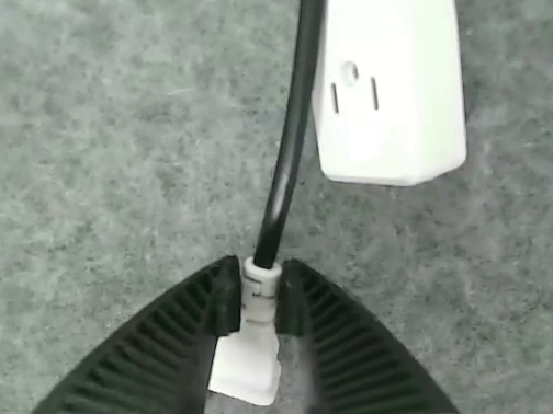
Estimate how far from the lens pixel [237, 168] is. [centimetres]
13 centimetres.

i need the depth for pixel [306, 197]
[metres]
0.14 metres.

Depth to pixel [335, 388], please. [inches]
3 inches.

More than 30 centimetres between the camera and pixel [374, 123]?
No.

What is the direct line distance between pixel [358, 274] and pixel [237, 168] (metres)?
0.05 metres.

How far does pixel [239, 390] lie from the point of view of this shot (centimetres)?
14 centimetres.

